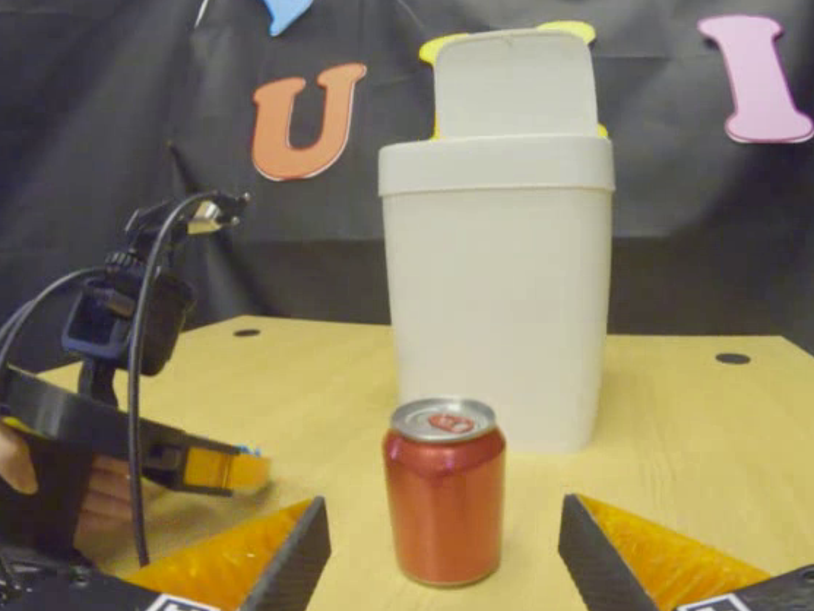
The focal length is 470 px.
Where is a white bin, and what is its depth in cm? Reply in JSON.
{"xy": [497, 195], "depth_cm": 34.4}
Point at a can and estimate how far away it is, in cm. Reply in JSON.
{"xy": [446, 446], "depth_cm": 20.8}
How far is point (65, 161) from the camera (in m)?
0.726
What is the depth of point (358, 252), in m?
0.916
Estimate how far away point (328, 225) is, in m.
0.934
